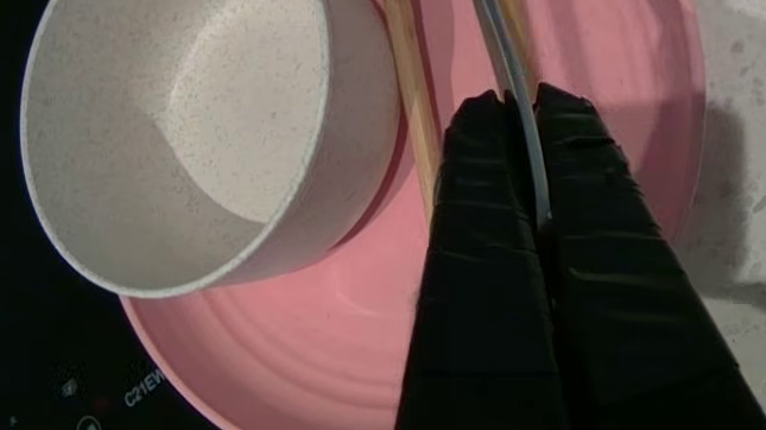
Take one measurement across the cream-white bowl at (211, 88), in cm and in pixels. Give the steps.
True size: about 11.8 cm
Endpoints: (20, 128), (388, 52)
Size in the image = sqrt((388 - 20)^2 + (128 - 52)^2) = 376 px
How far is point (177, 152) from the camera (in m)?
0.27
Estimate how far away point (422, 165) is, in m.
0.23
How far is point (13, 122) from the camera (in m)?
0.31
